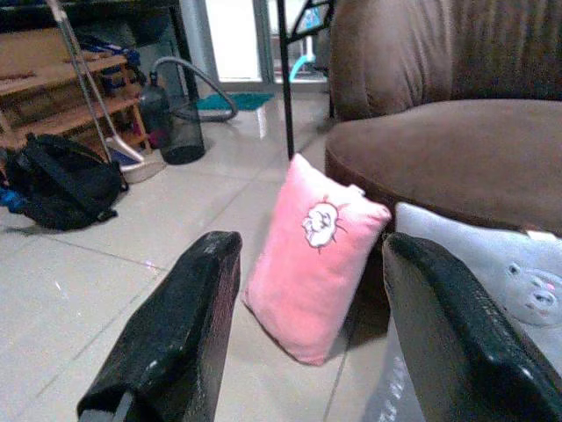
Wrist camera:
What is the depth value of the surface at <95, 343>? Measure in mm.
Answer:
Approximately 814 mm.
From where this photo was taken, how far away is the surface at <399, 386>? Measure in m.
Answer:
I'd estimate 0.515 m.
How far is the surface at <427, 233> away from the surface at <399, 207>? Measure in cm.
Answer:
Straight line: 6.1 cm.
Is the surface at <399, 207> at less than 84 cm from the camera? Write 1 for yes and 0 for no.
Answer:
1
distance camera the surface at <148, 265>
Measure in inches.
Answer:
Somewhere near 40.1 in.
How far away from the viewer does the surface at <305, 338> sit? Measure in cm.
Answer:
I'd estimate 67.9 cm.
